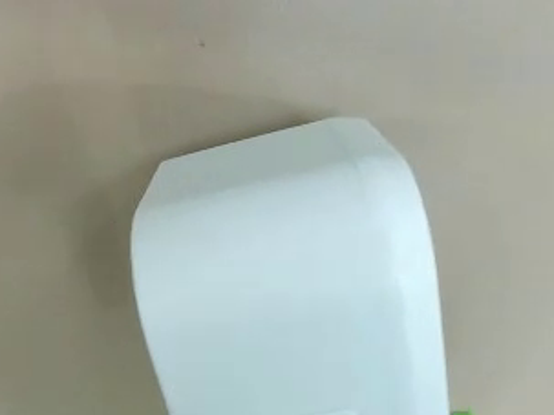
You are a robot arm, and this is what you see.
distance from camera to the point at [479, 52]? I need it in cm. It's about 16.5 cm away.
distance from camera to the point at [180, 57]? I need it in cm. It's about 15.5 cm away.
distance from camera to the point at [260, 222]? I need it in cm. It's about 10.1 cm away.
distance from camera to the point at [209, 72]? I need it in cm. It's about 15.7 cm away.
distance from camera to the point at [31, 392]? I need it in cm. It's about 17.4 cm away.
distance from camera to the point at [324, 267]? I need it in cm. It's about 10.0 cm away.
